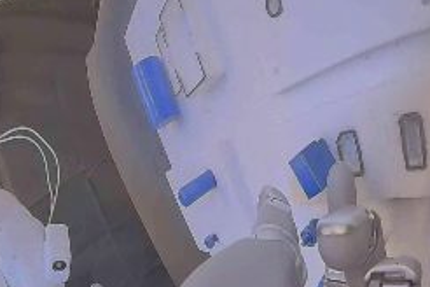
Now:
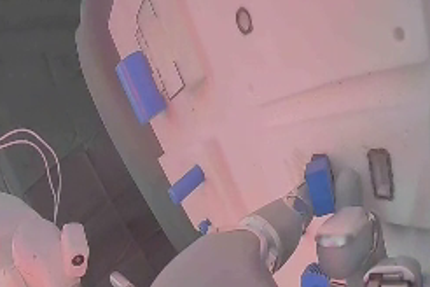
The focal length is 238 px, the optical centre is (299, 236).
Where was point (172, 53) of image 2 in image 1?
[194, 44]
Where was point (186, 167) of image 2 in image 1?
[195, 172]
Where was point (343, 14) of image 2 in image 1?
out of view
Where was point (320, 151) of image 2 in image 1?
[347, 128]
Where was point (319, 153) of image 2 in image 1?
[345, 130]
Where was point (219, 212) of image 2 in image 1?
[229, 222]
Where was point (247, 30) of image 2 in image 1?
[276, 13]
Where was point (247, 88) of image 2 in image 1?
[272, 73]
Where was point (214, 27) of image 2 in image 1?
[240, 16]
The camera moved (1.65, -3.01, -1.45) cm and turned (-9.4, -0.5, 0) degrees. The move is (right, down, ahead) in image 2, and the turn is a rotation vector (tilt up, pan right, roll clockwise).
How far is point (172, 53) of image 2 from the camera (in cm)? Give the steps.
In image 1: (194, 44)
Lens distortion: too large to triangulate
Estimated depth ~ 14.3 cm
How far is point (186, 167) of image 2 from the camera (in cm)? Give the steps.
In image 1: (195, 172)
Lens distortion: too large to triangulate
Estimated depth ~ 25.8 cm
